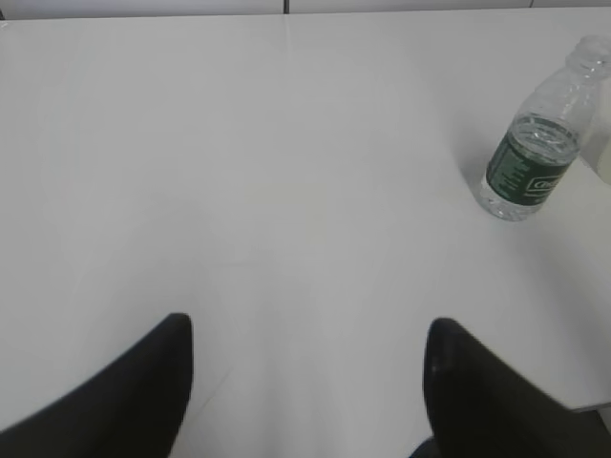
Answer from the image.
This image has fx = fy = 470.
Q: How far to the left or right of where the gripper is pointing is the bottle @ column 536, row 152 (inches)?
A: 6.4 inches to the right.
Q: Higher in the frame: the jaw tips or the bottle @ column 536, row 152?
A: The bottle @ column 536, row 152.
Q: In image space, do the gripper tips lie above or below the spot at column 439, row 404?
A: Above.
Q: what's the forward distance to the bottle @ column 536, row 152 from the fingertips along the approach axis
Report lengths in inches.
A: 9.5 inches.
